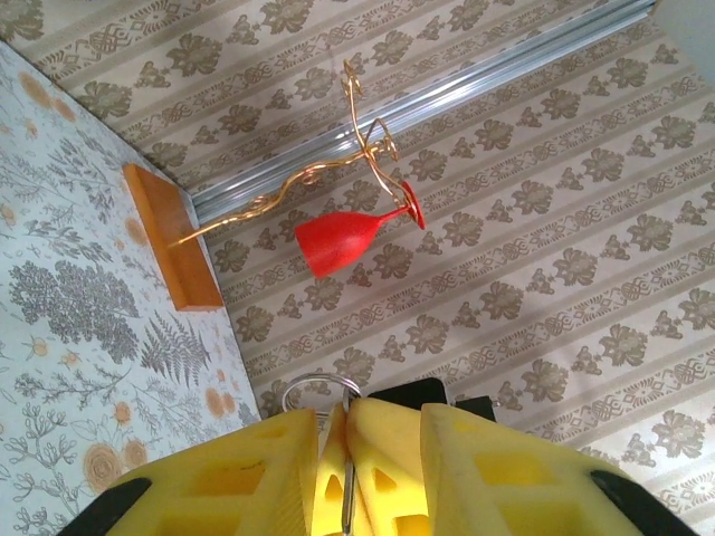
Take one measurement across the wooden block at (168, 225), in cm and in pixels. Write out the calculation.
True size ≈ 21.3 cm
Opposite edges: (147, 171), (201, 310)
Size in the image = √((201 − 147)² + (310 − 171)²) = 149 px
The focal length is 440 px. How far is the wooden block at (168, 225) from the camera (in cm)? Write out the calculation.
Distance = focal length × true size ÷ size in the image = 440 × 21.3 ÷ 149 = 62.9 cm
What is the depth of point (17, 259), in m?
0.34
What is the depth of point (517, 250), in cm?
73.7
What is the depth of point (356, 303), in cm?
75.3
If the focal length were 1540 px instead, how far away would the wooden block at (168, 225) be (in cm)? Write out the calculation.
Distance = focal length × true size ÷ size in the image = 1540 × 21.3 ÷ 149 = 220.1 cm
